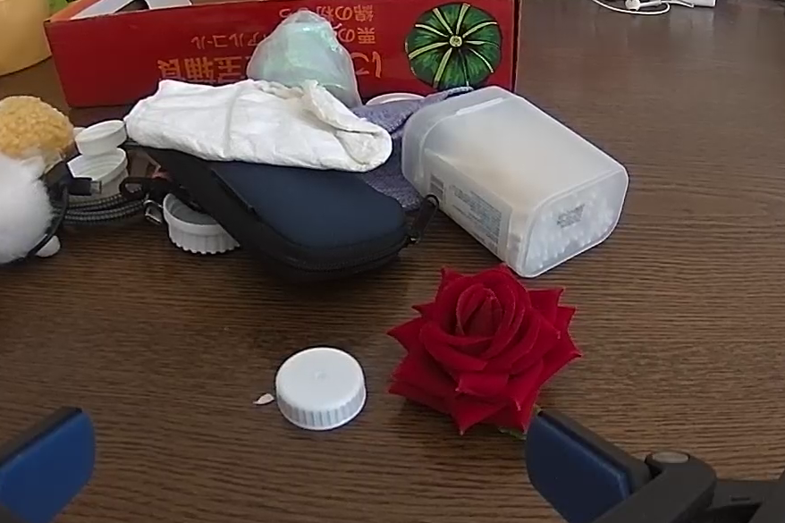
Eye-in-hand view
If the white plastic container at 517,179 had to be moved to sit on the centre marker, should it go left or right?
left
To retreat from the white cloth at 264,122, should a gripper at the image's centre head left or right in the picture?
right
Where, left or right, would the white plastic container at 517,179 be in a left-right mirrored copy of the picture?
left
